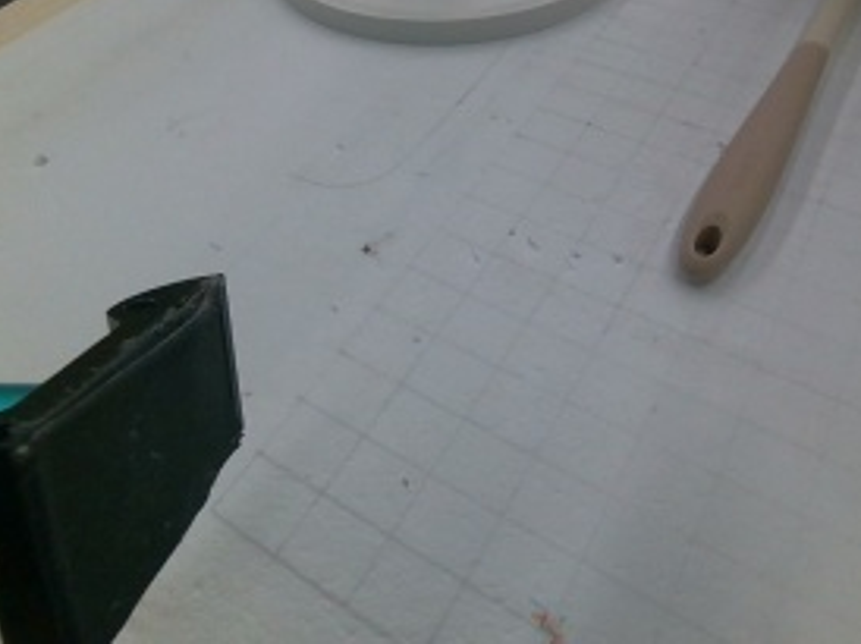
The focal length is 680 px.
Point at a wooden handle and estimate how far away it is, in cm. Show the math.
Position in the image: (727, 208)
Opposite edges: (728, 145), (780, 175)
Size in the image = √((780 - 728)² + (175 - 145)²) = 60 px
True size ≈ 2.2 cm
Depth = focal length × true size / size in the image = 680 × 2.2 / 60 = 24.9 cm
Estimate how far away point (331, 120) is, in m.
0.294
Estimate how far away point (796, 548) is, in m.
0.176
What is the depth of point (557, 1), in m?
0.329
